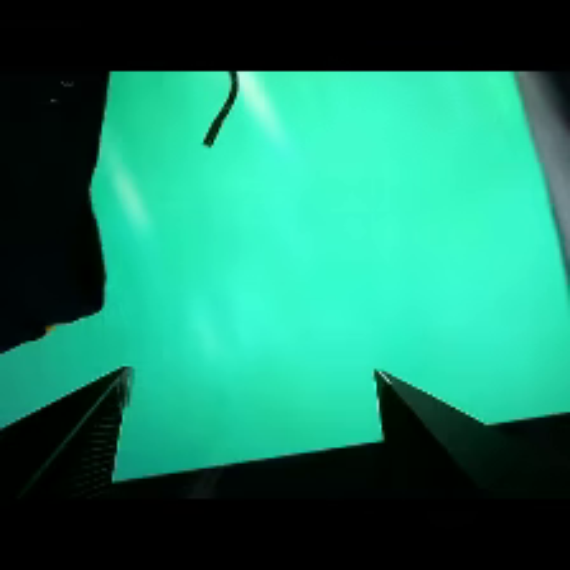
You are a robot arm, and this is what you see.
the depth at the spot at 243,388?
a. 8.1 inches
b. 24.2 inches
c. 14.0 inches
c.
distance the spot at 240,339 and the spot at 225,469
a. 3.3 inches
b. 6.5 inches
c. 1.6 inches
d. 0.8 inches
a.
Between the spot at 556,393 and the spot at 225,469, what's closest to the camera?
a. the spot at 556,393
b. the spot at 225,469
a.
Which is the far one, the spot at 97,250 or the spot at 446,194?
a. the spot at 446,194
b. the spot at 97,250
b.
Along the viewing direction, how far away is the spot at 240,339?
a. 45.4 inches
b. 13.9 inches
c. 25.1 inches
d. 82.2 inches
b.
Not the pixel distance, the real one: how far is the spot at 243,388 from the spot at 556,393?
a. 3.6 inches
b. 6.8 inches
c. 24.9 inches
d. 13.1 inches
b.
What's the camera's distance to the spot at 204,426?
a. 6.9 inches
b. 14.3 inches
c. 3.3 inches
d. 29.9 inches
b.
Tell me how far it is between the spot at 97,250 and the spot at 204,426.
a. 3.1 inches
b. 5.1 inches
b.
